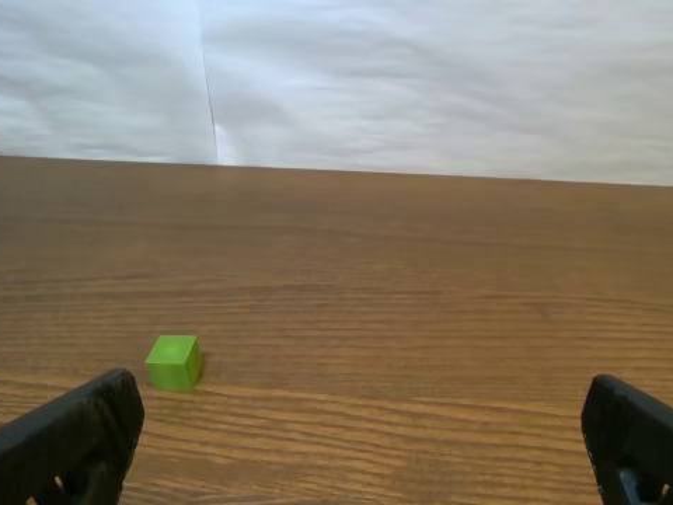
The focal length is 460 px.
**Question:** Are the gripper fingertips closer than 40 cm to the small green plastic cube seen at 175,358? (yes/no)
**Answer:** yes

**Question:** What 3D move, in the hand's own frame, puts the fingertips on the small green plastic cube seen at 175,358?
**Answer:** left by 12.4 cm / down by 12.6 cm / forward by 15.7 cm

